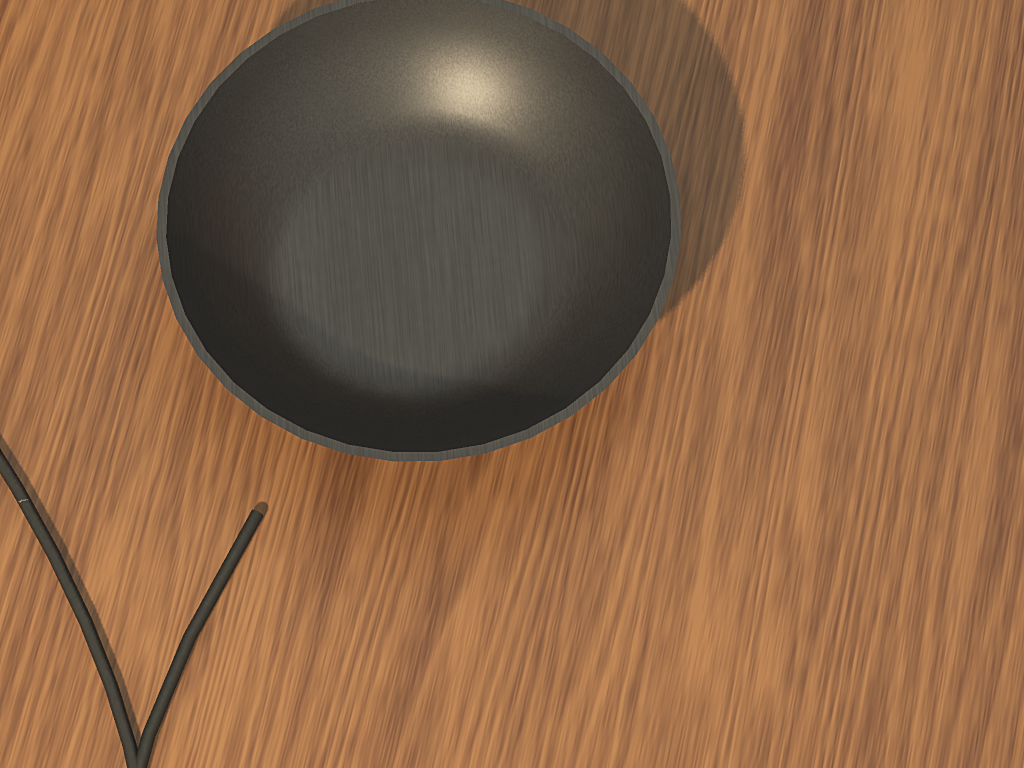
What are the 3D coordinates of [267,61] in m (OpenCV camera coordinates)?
(-0.078, -0.102, 0.897)

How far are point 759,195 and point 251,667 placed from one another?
0.225m

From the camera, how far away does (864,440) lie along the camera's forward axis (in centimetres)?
88.3

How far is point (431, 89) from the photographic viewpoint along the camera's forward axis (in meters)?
0.916

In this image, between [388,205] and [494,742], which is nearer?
[494,742]

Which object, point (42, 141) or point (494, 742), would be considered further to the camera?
point (42, 141)

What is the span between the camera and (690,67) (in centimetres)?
93.4

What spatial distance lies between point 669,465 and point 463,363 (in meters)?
0.072

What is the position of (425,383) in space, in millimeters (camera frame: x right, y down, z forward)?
(-27, 0, 887)

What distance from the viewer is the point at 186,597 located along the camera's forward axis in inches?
34.05

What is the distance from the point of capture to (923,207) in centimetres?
91.4

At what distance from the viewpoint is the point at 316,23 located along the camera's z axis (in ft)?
2.948

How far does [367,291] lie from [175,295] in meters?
0.068

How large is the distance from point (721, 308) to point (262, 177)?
153mm

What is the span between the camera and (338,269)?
90.2 centimetres

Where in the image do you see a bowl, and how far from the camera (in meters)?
(418,226), 0.908 meters

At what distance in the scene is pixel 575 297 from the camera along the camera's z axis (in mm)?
893
